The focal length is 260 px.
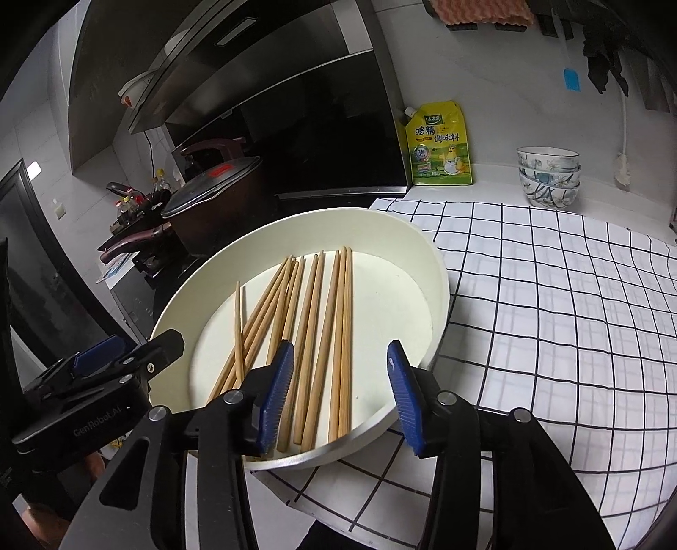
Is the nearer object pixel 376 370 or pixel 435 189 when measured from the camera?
pixel 376 370

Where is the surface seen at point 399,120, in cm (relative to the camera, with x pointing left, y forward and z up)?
(-11.4, 41.8, 32.6)

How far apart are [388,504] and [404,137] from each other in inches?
21.96

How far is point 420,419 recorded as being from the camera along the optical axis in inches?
2.71

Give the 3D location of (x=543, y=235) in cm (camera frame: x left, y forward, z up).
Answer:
(-28.6, 27.7, 7.5)

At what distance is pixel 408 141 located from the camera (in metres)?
0.462

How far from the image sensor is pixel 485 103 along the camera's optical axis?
341mm

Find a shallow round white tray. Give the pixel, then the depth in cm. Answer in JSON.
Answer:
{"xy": [423, 254], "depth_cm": 22.0}

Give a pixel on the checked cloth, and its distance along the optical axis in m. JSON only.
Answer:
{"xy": [550, 317], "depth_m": 0.199}

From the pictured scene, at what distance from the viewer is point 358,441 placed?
11.9 cm

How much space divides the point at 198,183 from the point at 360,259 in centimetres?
26.4

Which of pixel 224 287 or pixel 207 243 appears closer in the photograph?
pixel 224 287

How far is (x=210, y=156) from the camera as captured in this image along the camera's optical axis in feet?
2.290

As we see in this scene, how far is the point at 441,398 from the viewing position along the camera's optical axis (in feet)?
0.245

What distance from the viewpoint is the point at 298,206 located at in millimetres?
596

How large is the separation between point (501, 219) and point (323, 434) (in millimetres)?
362

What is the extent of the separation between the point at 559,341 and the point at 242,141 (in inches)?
20.79

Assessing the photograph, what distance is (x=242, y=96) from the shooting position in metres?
0.490

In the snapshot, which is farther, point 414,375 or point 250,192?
point 250,192
